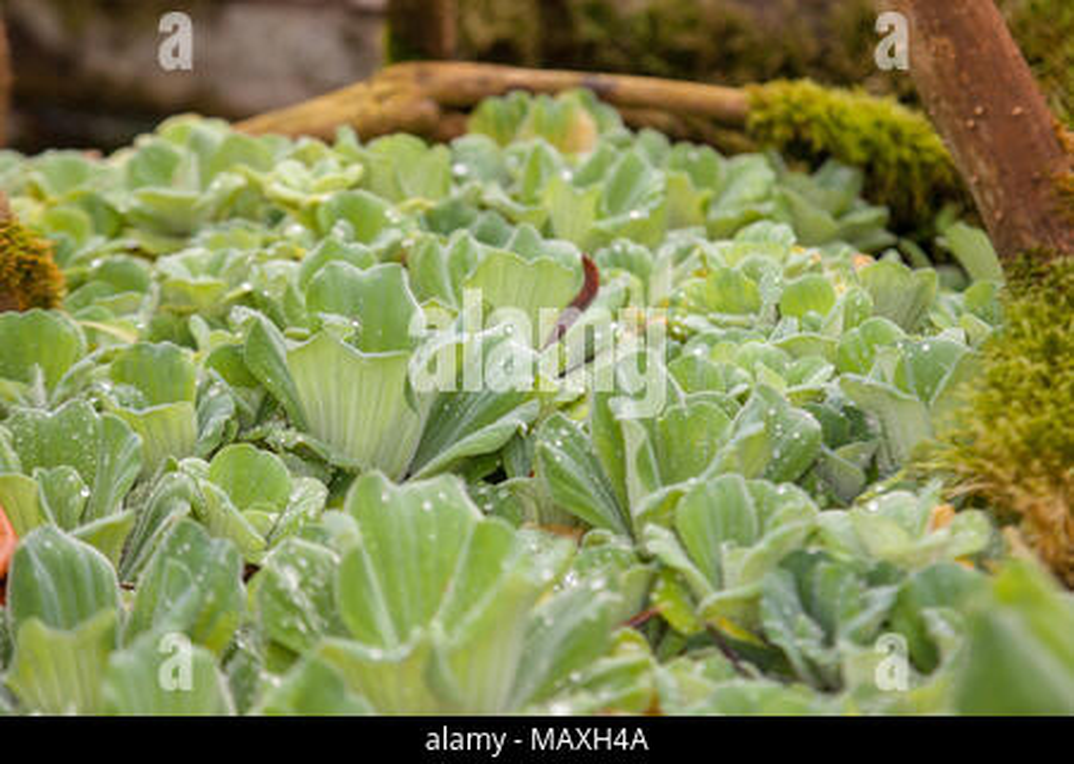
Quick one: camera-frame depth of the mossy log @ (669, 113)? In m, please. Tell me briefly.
1.30 metres.
